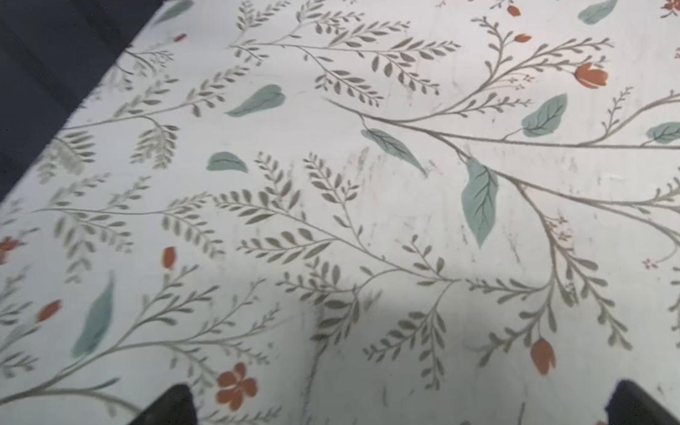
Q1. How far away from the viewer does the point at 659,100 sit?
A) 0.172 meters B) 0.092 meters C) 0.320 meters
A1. A

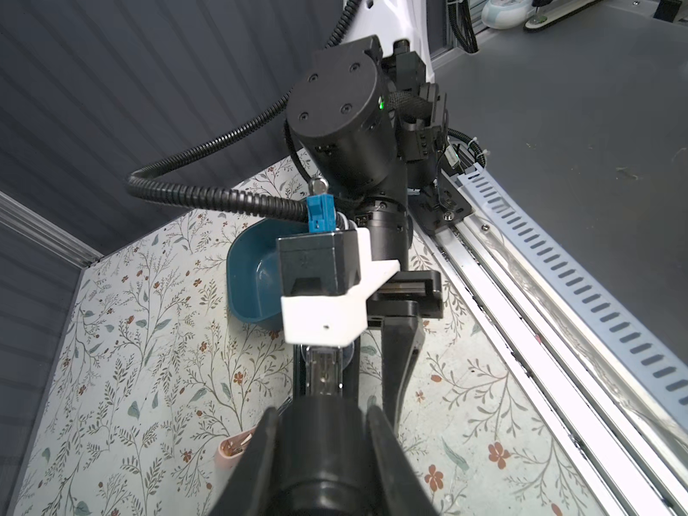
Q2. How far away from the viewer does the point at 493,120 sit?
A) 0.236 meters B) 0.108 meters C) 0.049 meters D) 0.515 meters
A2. D

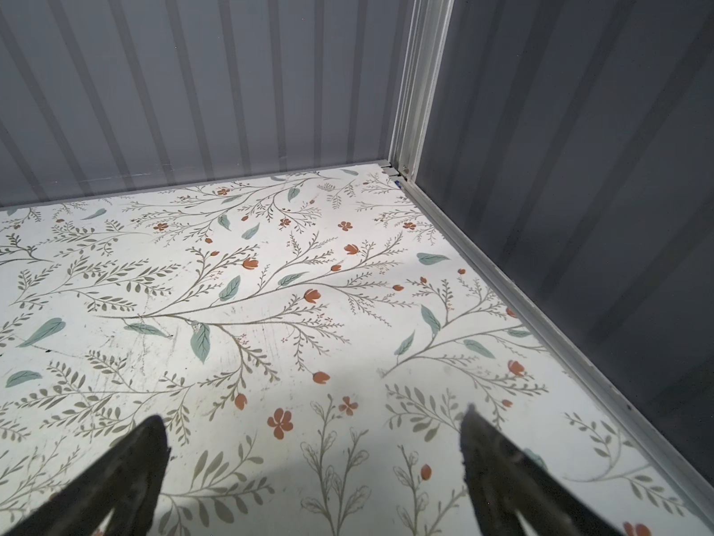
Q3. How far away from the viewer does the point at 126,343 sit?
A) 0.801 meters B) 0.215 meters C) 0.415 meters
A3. B

